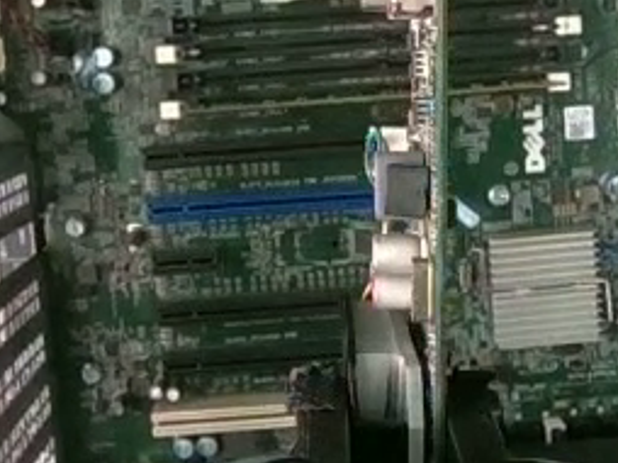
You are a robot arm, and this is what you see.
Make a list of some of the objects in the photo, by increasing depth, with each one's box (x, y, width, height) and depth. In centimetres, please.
1. black RAM slot: [178, 49, 231, 34]; 36.1 cm
2. black RAM slot: [144, 136, 216, 35]; 36.1 cm
3. black RAM slot: [180, 24, 226, 37]; 36.3 cm
4. black RAM slot: [170, 5, 231, 29]; 36.4 cm
5. blue PCI slot: [146, 183, 229, 44]; 36.6 cm
6. black RAM slot: [175, 71, 231, 34]; 36.6 cm
7. silver heat sink: [487, 229, 124, 122]; 37.0 cm
8. black RAM slot: [158, 292, 192, 32]; 37.4 cm

